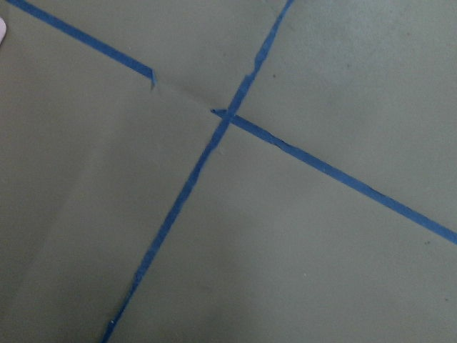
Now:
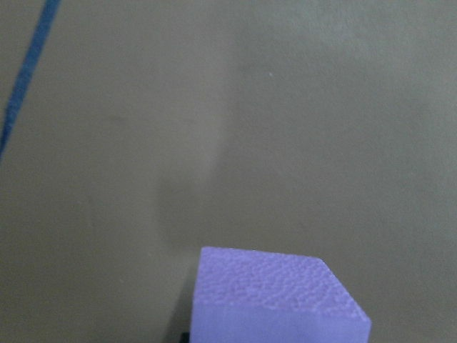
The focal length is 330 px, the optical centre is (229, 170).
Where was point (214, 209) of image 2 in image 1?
out of view
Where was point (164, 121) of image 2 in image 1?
[236, 293]
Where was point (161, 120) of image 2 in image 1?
[234, 292]
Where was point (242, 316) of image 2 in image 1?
out of view
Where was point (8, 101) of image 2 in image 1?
[137, 267]
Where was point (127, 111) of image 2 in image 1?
[213, 284]
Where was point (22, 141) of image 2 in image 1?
[143, 293]
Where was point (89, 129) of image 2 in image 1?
[188, 291]
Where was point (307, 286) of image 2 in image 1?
out of view
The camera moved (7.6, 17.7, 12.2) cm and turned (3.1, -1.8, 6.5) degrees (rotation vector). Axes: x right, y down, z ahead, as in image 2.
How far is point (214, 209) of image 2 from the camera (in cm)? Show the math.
Same point in image 1: out of view, so can't triangulate
Depth by eye: about 21.5 cm
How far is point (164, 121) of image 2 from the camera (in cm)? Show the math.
Same point in image 1: (236, 293)
Lens distortion: small
Corrected for the turn = (236, 293) rotated by (-3.1, 1.8, -6.5) degrees = (262, 312)
Disparity in y = 312 - 121 = 191 px
Pixels from centre = 312 - 170 = 142 px
Depth = (focal length * move down - pixels from centre * move ahead) / disparity = (330 * 17.7 - 142 * 12.2) / 191 = (5841 - 1732.4) / 191 = 4108.6 / 191 = 21.5 cm
